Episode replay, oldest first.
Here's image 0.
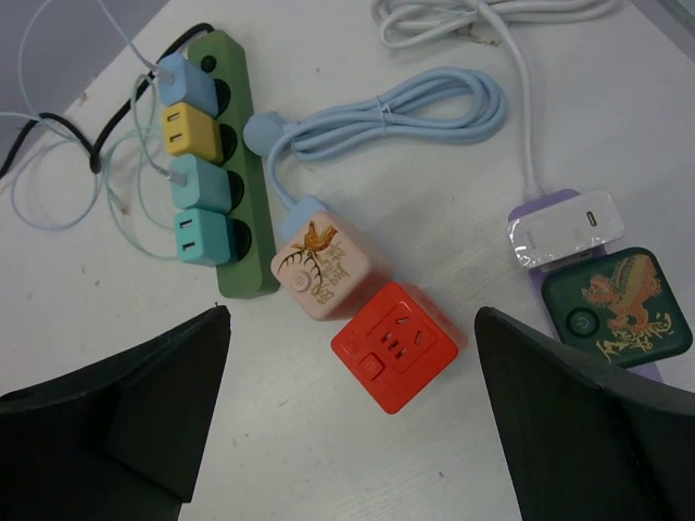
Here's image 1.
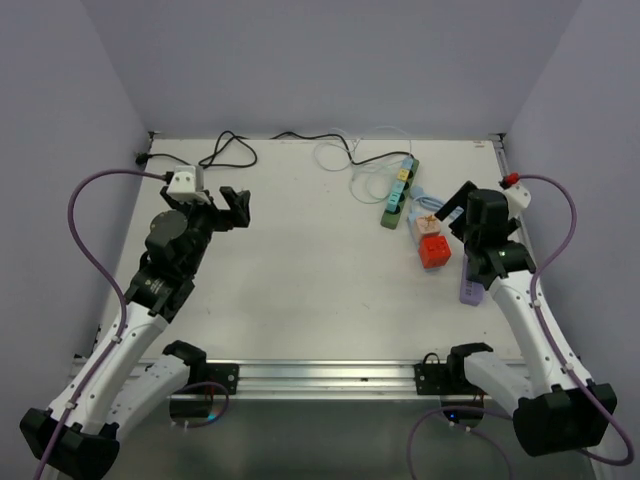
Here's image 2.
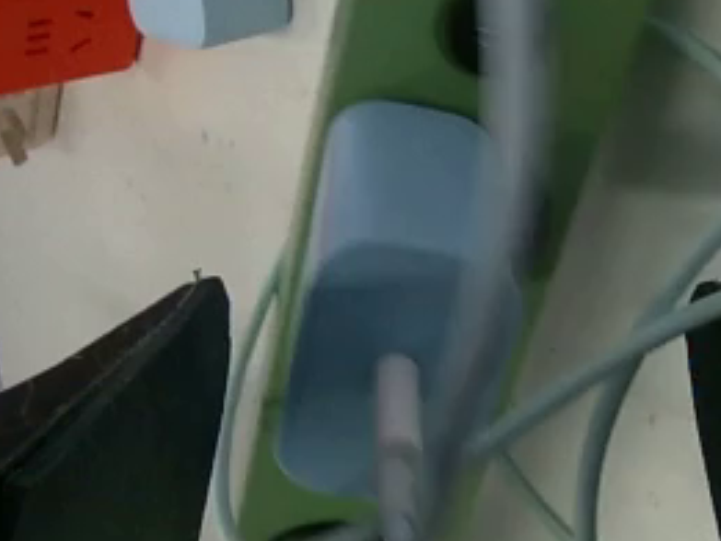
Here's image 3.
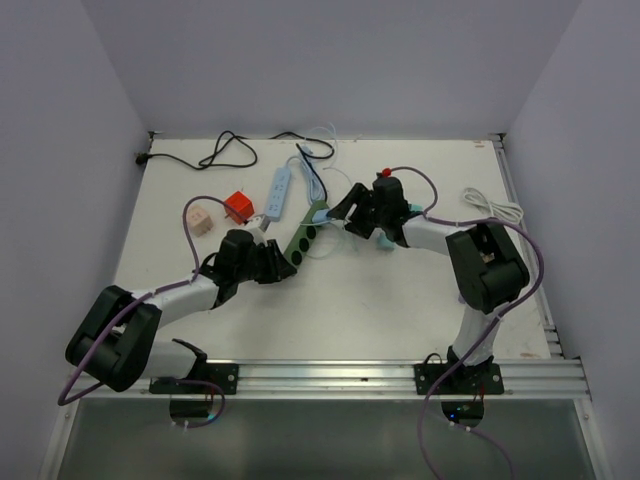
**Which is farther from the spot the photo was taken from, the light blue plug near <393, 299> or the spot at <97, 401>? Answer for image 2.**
The more distant is the light blue plug near <393, 299>.

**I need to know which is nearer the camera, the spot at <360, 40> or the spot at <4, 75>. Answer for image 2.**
The spot at <360, 40> is closer.

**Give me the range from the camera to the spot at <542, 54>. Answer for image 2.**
0.159 m.

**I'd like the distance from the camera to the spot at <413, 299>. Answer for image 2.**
About 0.153 m.

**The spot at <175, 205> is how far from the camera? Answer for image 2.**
I'd estimate 0.388 m.

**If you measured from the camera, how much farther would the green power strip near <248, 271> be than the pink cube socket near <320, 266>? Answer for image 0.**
By about 0.085 m.

